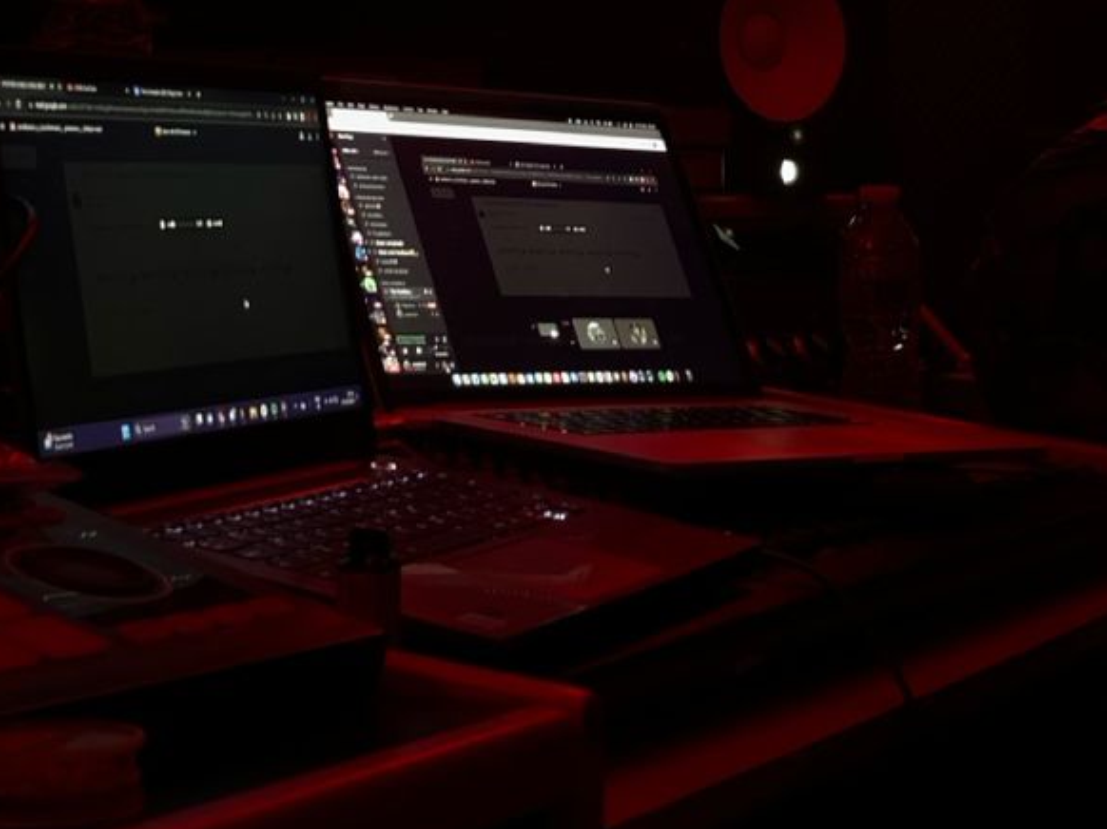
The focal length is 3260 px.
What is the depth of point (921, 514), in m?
2.05
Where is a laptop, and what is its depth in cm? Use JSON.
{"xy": [259, 356], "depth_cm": 201.4}
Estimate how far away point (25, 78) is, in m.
1.93
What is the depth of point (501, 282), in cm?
227.4
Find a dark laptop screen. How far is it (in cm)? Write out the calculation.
Pixel: (524, 250)
Edge pixels: (333, 162), (737, 348)
Size in pixels = sqrt((737 - 333)^2 + (348 - 162)^2) = 445 px
Real size ≈ 31.3 cm
Distance = focal length * real size / size in pixels = 3260 * 31.3 / 445 = 229.3 cm
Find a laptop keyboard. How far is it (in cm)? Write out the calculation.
Pixel: (379, 506)
Edge pixels: (166, 537), (573, 502)
Size in pixels = sqrt((573 - 166)^2 + (537 - 502)^2) = 409 px
Real size ≈ 23.8 cm
Distance = focal length * real size / size in pixels = 3260 * 23.8 / 409 = 189.7 cm
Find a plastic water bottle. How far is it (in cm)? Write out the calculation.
Pixel: (879, 299)
Edge pixels: (875, 183), (885, 402)
Size in pixels = sqrt((885 - 875)^2 + (402 - 183)^2) = 219 px
Real size ≈ 18.6 cm
Distance = focal length * real size / size in pixels = 3260 * 18.6 / 219 = 276.9 cm
